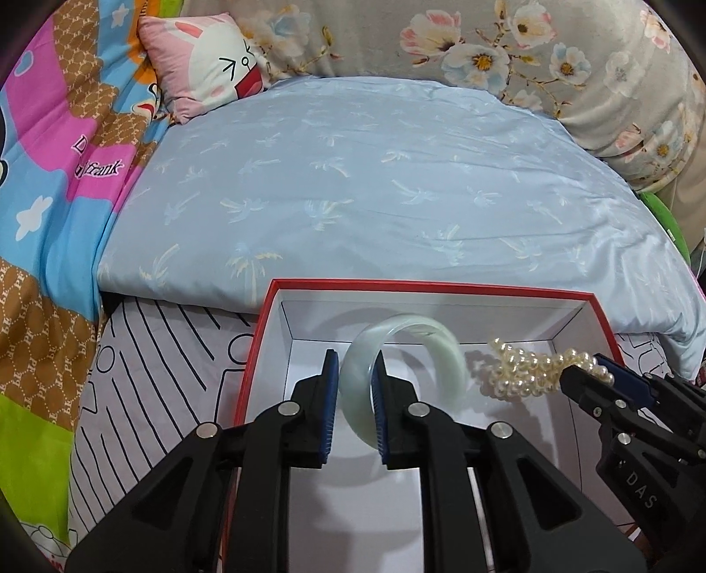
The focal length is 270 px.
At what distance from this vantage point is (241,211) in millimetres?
225

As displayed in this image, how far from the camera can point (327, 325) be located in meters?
0.17

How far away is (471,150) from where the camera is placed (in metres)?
0.36

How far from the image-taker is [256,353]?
4.81 inches

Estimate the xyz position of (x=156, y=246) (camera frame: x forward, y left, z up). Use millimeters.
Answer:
(196, 177, 36)

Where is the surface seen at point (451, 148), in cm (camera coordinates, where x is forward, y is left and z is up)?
(35.7, -15.0, 21.0)

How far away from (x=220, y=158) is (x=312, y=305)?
0.906ft

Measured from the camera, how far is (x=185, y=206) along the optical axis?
232mm

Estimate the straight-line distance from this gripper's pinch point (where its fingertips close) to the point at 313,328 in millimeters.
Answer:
51

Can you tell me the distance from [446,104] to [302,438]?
777 mm

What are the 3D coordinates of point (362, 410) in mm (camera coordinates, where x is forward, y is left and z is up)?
(110, -4, -54)

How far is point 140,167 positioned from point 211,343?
12.97 inches

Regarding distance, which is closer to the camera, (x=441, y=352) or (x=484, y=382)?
(x=441, y=352)

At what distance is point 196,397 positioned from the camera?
0.15 meters

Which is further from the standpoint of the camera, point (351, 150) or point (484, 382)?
point (351, 150)

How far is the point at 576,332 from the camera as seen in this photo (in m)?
0.16

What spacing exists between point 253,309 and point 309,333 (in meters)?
0.04

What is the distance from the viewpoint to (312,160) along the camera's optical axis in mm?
292

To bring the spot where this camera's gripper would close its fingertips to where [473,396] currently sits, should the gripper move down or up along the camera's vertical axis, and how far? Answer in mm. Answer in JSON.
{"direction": "down", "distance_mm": 42}

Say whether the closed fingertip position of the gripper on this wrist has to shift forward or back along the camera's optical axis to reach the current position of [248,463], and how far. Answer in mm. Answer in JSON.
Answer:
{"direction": "back", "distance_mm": 80}

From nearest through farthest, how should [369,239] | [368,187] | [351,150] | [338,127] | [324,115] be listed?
1. [369,239]
2. [368,187]
3. [351,150]
4. [338,127]
5. [324,115]

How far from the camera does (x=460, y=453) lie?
0.06m

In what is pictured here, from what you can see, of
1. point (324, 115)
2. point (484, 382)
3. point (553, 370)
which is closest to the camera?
point (553, 370)

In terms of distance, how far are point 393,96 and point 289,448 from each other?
0.74 m

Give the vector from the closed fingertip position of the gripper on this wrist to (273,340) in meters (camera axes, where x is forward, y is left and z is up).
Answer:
(0.015, 0.044, 0.004)

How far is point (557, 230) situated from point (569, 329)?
5.49 inches

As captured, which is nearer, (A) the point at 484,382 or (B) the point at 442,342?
(B) the point at 442,342
